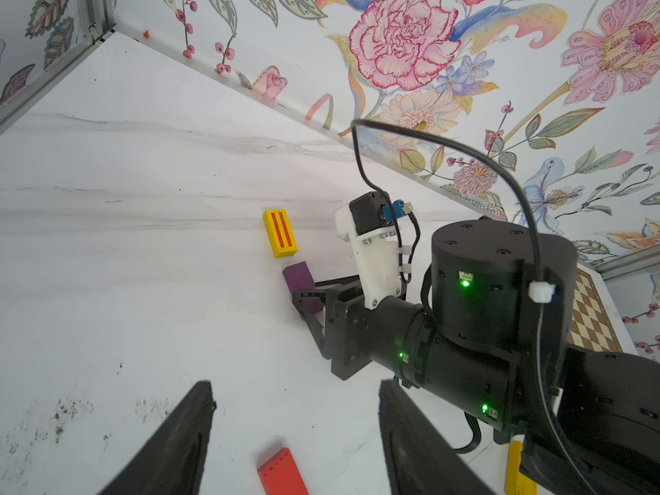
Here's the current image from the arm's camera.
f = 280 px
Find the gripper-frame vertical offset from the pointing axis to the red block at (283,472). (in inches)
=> 7.4 down
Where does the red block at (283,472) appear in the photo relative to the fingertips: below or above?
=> below
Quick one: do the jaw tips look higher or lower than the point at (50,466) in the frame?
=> higher
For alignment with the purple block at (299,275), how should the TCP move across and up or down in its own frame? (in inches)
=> 0.1 right, 4.0 down
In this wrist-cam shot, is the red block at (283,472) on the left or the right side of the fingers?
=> left
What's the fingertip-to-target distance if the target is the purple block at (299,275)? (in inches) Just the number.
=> 9.5
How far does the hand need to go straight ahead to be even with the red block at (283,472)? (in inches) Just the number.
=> 2.7
